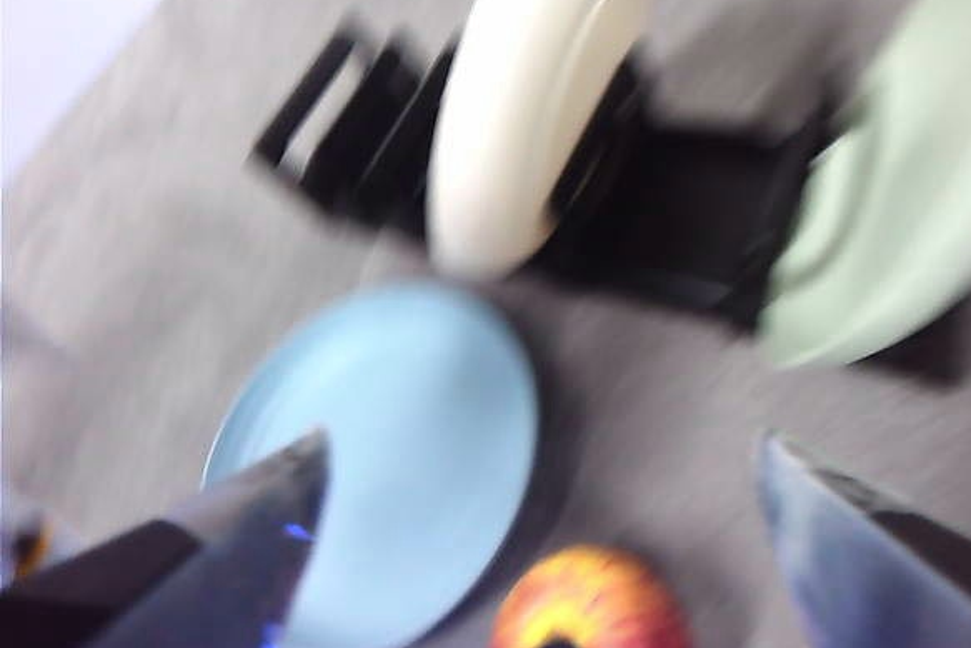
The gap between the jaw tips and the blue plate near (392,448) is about 28.8 cm.
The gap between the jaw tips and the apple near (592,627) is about 15.6 cm.
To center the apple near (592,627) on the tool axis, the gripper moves 1.6 cm right and 12.7 cm down.
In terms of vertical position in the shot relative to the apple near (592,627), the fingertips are further up.
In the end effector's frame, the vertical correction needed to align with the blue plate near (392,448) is 14.6 cm down.
